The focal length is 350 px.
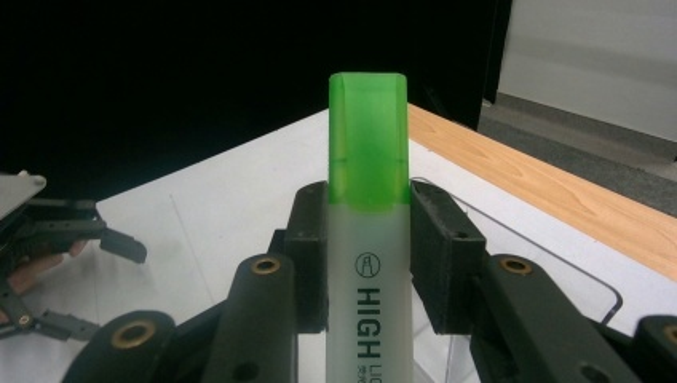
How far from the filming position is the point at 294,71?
3.191 ft

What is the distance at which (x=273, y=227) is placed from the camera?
0.36 meters

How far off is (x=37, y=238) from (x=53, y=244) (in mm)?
22

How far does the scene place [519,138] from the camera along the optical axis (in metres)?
1.55

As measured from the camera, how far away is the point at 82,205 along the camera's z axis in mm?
303

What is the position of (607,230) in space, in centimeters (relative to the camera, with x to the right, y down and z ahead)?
(25.4, 3.7, 32.4)

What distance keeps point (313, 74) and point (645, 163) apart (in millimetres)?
1290

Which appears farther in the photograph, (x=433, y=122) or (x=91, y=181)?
(x=91, y=181)

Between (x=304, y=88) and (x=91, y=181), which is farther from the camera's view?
(x=304, y=88)

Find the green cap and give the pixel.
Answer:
(368, 139)

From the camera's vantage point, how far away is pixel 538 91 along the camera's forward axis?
1550mm

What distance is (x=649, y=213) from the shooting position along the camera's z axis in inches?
13.08

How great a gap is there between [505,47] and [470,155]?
1421mm

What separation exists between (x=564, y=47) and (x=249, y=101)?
128.1 cm

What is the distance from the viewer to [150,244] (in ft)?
1.20

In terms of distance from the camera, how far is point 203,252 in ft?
1.14

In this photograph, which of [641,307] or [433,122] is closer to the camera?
[641,307]

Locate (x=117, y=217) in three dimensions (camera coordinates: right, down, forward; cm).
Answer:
(-26.2, 3.2, 41.0)
